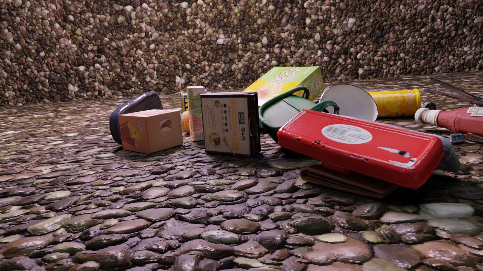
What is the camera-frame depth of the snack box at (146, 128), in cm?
74.1
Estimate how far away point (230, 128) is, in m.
0.601
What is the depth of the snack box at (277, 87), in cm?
89.5
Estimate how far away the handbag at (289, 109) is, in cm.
63.0
